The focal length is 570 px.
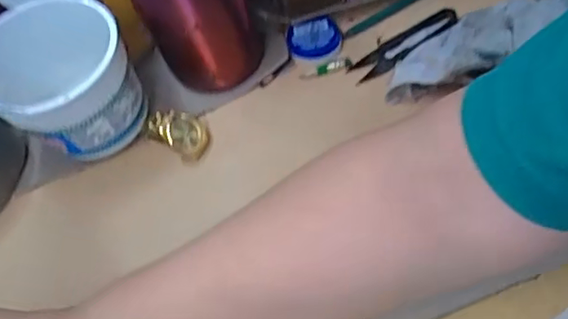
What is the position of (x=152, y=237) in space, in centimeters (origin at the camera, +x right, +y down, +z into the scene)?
(-8.0, 4.9, 37.6)

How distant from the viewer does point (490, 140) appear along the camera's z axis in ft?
0.74

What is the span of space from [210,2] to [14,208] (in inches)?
7.63

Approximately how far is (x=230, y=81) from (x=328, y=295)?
22.8cm

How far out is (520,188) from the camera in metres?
0.22

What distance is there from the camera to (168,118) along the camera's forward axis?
0.41 meters

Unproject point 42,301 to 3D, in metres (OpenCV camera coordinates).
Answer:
(-0.141, 0.085, 0.365)

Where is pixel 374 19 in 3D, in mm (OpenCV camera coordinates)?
(76, -114, 468)

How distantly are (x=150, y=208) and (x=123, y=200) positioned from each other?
2.5cm

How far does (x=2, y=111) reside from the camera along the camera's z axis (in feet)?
1.23

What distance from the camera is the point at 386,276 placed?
25.8cm

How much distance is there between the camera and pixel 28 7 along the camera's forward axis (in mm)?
410

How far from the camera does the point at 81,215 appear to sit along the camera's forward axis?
1.337ft

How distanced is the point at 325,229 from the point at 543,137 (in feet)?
0.34

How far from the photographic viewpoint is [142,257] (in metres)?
0.37

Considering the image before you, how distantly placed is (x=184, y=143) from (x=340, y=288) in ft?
0.62

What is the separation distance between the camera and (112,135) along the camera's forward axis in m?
0.41
